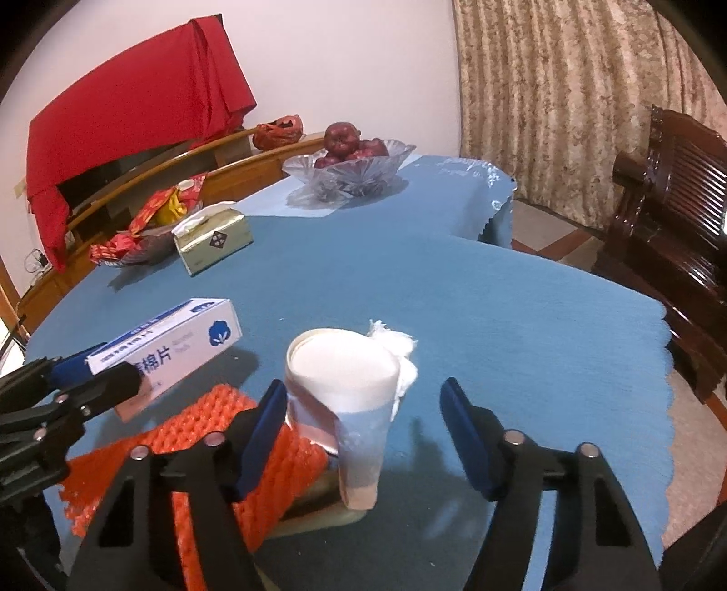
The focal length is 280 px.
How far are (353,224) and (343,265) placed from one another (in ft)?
0.366

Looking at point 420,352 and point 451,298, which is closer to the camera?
point 420,352

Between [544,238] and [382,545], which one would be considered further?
[544,238]

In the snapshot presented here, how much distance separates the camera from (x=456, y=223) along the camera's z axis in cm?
39.2

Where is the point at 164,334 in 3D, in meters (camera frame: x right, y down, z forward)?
(-0.110, 0.013, 0.126)

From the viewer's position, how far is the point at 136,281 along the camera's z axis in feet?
1.359

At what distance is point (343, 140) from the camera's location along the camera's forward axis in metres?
0.450

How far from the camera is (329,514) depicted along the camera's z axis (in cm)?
11.3

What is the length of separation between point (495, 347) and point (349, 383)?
14.5 cm

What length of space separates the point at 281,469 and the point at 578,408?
19.5 cm

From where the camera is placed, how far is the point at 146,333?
0.424 ft

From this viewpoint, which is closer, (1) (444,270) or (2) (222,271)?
(1) (444,270)

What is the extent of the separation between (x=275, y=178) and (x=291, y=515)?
1258 mm

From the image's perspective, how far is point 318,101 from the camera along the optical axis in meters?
1.301

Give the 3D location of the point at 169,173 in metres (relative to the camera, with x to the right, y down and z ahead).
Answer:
(-1.017, -0.713, 1.069)

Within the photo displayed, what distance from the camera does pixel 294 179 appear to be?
2.421ft

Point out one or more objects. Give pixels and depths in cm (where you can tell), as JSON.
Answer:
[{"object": "dark wooden chair", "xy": [673, 218]}, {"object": "carton", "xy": [173, 350], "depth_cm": 13.0}, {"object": "orange foam net", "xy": [202, 429]}, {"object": "white paper cup", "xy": [346, 378], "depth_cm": 10.7}, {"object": "crumpled tissue", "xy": [395, 341]}]

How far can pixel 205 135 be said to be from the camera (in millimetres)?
831
